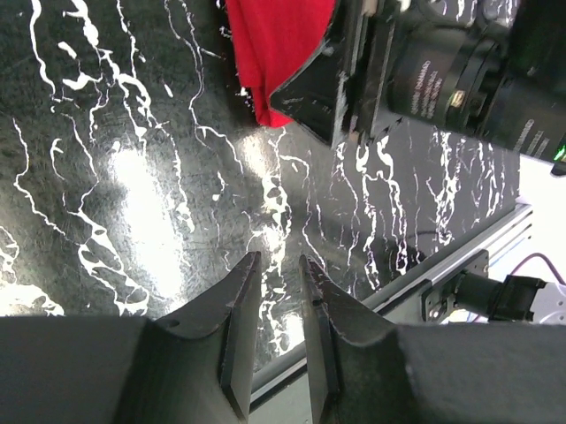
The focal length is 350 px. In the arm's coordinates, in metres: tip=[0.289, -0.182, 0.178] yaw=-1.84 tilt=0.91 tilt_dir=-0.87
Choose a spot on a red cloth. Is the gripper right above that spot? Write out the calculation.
Red cloth: pixel (276, 33)
Spot straight below the gripper: (161, 211)
Error right in the image ≈ 0.091 m
Error up in the image ≈ 0.150 m
Image right, in the arm's axes = (cos(yaw), sin(yaw)) = (cos(-1.84), sin(-1.84)) = (-0.266, -0.964)
Image up, in the arm's axes = (-sin(yaw), cos(yaw)) = (0.964, -0.266)
Move = error right * image right + error up * image up = 0.091 * (-0.266, -0.964) + 0.150 * (0.964, -0.266) = (0.120, -0.128) m
Goal = tip + move = (0.289, -0.182) + (0.120, -0.128) = (0.409, -0.310) m
Distance to move = sqrt(0.120^2 + (-0.128)^2) = 0.175 m
Lined up (within 0.02 m)? 0.175 >= 0.02, so no
